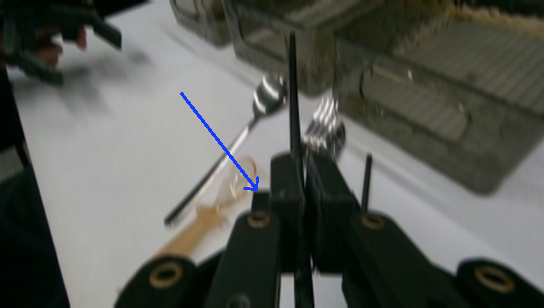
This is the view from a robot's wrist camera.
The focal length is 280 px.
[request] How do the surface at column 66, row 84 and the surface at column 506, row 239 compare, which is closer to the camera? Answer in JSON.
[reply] {"result": "surface at column 506, row 239"}
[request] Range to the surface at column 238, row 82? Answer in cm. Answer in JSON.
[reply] {"result_cm": 33.2}
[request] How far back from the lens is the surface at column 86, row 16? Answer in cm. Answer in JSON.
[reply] {"result_cm": 34.4}
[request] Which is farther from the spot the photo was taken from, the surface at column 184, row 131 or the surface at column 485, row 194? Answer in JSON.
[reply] {"result": "surface at column 184, row 131"}
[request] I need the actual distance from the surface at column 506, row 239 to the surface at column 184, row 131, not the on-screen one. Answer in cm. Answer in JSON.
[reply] {"result_cm": 27.6}
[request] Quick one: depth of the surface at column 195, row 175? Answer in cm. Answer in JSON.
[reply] {"result_cm": 24.7}
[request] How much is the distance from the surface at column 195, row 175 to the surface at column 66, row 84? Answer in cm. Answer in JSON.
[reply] {"result_cm": 29.5}
